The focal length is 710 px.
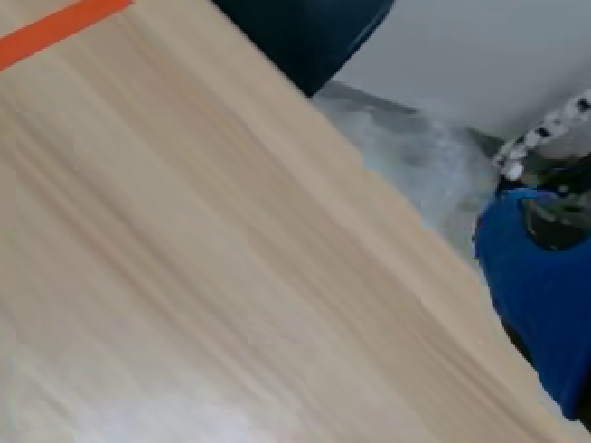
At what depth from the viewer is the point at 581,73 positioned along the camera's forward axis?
5.679 ft

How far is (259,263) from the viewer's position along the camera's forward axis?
47.2 centimetres

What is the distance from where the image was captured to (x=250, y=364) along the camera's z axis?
1.419 ft

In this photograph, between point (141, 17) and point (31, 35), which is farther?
point (141, 17)

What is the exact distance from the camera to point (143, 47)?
50.0 centimetres

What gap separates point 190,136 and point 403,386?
0.741 feet

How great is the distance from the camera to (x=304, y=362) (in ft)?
1.50

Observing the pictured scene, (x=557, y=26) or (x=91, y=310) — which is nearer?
(x=91, y=310)

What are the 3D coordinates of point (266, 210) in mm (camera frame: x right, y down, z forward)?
(-21, -8, 496)

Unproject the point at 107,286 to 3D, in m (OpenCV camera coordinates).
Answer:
(-0.108, 0.037, 0.403)

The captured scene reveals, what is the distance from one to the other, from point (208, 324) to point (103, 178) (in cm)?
11.1

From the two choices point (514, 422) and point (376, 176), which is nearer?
point (514, 422)

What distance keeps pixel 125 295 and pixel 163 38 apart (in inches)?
8.26

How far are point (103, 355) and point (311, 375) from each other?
0.449 ft

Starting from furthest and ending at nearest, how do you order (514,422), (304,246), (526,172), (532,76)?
1. (526,172)
2. (532,76)
3. (514,422)
4. (304,246)

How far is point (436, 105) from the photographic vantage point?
5.933 ft

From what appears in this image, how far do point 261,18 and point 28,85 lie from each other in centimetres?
32.0

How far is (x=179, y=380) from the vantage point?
402mm

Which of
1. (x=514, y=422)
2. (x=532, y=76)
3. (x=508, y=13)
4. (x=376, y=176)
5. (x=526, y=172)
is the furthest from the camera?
(x=526, y=172)

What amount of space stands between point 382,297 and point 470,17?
1.18 m

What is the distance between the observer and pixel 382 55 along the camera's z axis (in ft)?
5.32

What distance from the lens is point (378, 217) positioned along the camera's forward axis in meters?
0.56

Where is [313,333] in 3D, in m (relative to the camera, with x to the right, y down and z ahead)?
(0.011, 0.073, 0.471)
